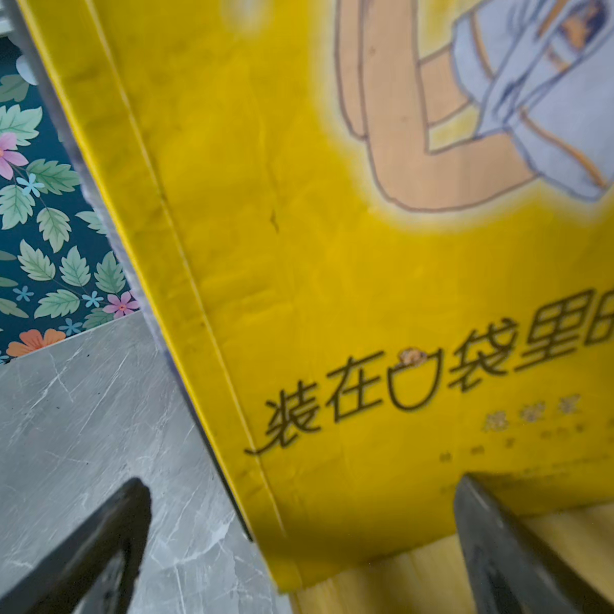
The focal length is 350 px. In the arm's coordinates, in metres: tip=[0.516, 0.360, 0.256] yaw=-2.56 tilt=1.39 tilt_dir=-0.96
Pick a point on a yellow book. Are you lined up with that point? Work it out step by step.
Yellow book: pixel (436, 205)
Where the gripper would land if lowered vertically: (293, 493)
Gap right in the image ≈ 0.037 m
Gap up in the image ≈ 0.015 m
Image right, in the arm's axes = (cos(yaw), sin(yaw)) = (cos(-2.56), sin(-2.56)) = (-0.836, -0.549)
Image up, in the arm's axes = (-sin(yaw), cos(yaw)) = (0.549, -0.836)
Move = gap right × image right + gap up × image up = 0.037 × (-0.836, -0.549) + 0.015 × (0.549, -0.836) = (-0.023, -0.033) m
Target = tip + move = (0.516, 0.360) + (-0.023, -0.033) = (0.493, 0.327) m
Distance to move = √((-0.023)² + (-0.033)²) = 0.040 m
Lined up (within 0.02 m)? 0.040 ≥ 0.02, so no
